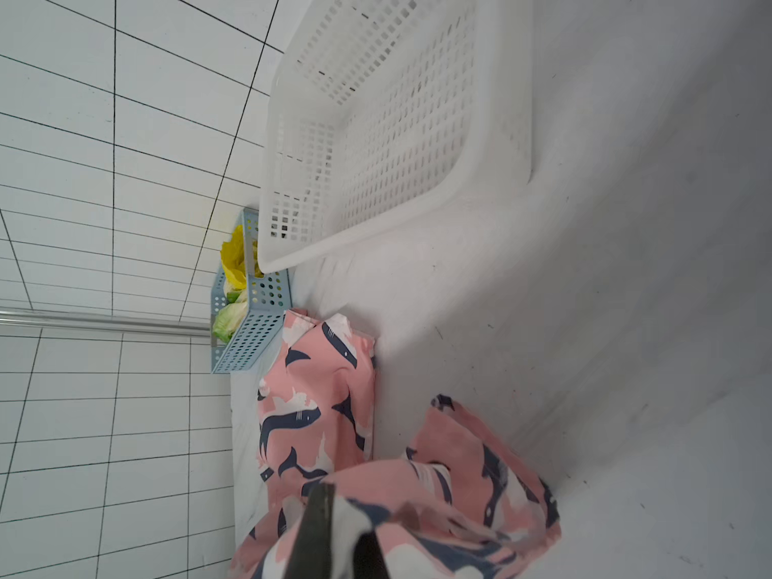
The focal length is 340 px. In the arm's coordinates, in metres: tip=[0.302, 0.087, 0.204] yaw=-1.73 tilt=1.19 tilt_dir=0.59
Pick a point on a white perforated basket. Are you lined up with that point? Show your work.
White perforated basket: at (401, 107)
Where the gripper would land if lowered vertically: (635, 461)
Error right in the picture ≈ -0.156 m
Error up in the picture ≈ 0.346 m
Picture right, in the arm's axes = (cos(yaw), sin(yaw)) = (cos(-1.73), sin(-1.73)) = (-0.159, -0.987)
Picture up, in the arm's axes = (-sin(yaw), cos(yaw)) = (0.987, -0.159)
Move = error right * picture right + error up * picture up = -0.156 * (-0.159, -0.987) + 0.346 * (0.987, -0.159) = (0.366, 0.099) m
Target = tip + move = (0.302, 0.087) + (0.366, 0.099) = (0.668, 0.186) m
Length of the move = sqrt(0.366^2 + 0.099^2) = 0.379 m
Lined up (within 0.02 m)? 0.379 >= 0.02, so no
